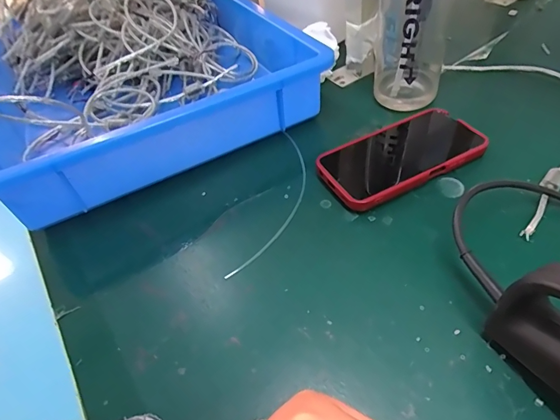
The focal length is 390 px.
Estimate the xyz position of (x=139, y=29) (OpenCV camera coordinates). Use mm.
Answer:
(-199, -255, 545)

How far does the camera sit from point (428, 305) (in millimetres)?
302

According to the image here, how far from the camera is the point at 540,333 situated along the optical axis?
0.232 meters

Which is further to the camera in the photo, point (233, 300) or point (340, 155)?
point (340, 155)

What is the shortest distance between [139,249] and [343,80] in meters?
0.341

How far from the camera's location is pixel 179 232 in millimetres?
385

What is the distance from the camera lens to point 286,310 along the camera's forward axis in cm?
31.4

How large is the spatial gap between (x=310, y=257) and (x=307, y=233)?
28mm

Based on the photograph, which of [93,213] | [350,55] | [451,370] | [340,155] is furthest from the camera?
[340,155]

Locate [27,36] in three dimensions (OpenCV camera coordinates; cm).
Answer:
(-37.6, -25.9, 57.5)

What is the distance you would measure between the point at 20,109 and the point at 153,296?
0.350m

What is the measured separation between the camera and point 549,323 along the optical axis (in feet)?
0.756

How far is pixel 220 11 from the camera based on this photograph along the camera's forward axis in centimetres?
63.2

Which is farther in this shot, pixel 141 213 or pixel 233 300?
pixel 141 213

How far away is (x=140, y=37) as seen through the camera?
549mm

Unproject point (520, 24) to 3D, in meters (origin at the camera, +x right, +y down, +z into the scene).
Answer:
(0.345, -0.266, 0.553)

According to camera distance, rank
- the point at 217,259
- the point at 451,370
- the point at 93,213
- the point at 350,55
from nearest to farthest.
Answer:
the point at 451,370
the point at 217,259
the point at 93,213
the point at 350,55

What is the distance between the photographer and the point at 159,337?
312 mm

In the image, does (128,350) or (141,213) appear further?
(141,213)

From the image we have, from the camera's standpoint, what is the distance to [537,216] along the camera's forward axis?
333 millimetres

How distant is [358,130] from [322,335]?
0.829ft

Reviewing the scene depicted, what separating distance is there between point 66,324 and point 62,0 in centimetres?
47.4

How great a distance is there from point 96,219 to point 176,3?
39.2 cm
